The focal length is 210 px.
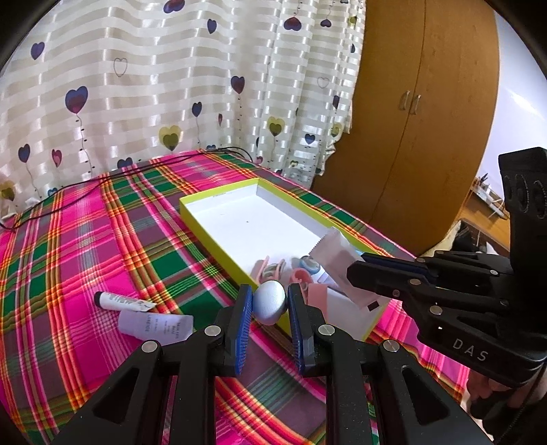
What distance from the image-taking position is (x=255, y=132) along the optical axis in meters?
0.656

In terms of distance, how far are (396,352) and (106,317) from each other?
0.780ft

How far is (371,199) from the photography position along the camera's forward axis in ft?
3.295

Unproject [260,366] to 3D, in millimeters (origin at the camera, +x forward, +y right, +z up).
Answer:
(157, -10, -113)

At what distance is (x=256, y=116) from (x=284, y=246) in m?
0.531

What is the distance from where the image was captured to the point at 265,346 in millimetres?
173

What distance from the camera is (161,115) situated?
43.7 cm

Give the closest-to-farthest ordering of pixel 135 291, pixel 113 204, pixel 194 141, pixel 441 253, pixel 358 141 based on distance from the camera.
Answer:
pixel 441 253 < pixel 135 291 < pixel 113 204 < pixel 194 141 < pixel 358 141

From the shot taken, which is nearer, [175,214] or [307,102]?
[175,214]

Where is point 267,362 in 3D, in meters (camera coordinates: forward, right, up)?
(0.161, -0.004, -0.111)

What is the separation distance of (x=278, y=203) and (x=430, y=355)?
12.61 inches

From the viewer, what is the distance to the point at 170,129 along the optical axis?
1.583ft

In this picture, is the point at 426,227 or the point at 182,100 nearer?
the point at 182,100

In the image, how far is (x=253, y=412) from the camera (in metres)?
0.122

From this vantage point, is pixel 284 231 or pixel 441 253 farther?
pixel 284 231

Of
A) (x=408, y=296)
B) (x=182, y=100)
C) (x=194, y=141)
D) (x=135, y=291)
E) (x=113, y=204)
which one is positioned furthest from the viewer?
(x=194, y=141)

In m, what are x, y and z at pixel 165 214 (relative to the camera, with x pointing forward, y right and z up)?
(0.299, -0.166, 0.033)

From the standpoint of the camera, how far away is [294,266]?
251 millimetres

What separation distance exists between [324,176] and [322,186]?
63 mm

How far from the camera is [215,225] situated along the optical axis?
0.954 ft

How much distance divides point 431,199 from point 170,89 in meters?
1.092

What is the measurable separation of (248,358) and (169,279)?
0.393 feet

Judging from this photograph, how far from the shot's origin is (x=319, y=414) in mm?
125
